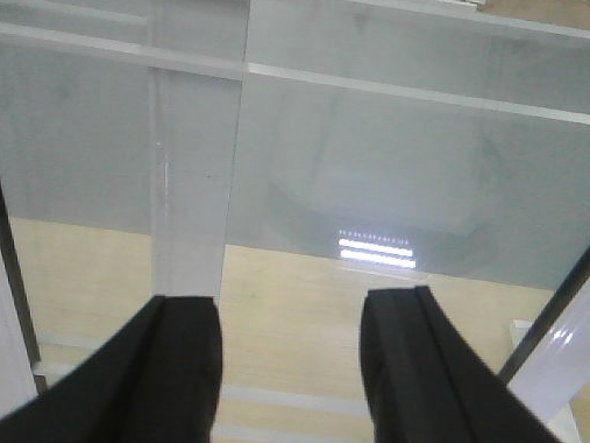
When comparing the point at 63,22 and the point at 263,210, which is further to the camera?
the point at 263,210

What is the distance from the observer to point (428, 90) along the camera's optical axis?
432 millimetres

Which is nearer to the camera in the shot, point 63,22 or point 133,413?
point 133,413

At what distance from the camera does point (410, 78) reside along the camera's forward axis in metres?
0.42

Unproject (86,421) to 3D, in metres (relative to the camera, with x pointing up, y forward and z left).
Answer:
(-0.025, 0.075, 0.026)

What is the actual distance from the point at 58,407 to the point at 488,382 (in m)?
0.06

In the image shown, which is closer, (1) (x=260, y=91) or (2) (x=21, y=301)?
(1) (x=260, y=91)

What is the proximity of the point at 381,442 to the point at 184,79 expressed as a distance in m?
0.39

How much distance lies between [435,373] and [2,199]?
21.53 inches

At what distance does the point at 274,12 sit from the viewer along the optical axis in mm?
397

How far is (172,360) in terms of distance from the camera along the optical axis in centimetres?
9.4

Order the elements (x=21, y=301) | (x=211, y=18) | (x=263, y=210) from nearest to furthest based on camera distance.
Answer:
(x=211, y=18) → (x=263, y=210) → (x=21, y=301)

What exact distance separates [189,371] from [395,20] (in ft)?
1.16

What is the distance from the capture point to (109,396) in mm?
80

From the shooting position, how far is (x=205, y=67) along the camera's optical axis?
1.404 feet

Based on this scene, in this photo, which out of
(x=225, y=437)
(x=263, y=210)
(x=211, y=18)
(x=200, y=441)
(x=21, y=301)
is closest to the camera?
(x=200, y=441)

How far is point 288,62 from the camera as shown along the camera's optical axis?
0.42 meters

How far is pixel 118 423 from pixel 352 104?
0.39 meters

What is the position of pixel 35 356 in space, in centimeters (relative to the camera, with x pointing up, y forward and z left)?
(-17.1, 75.8, 33.2)

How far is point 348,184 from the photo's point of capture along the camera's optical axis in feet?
1.66

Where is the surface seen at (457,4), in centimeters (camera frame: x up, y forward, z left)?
(14.5, 38.2, -10.9)

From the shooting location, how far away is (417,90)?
43.3 cm

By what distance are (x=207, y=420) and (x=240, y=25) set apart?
0.36 meters
